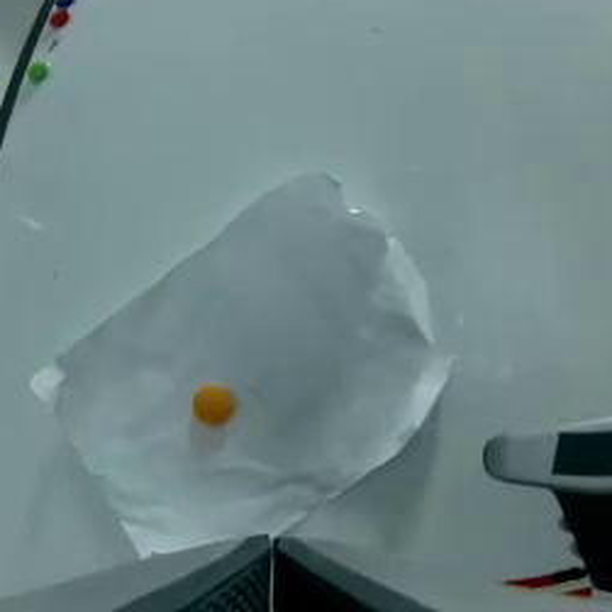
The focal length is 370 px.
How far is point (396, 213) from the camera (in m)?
0.27
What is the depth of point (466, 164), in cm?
27.1
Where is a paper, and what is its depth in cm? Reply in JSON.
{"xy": [271, 345], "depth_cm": 26.5}
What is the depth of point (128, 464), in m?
0.26
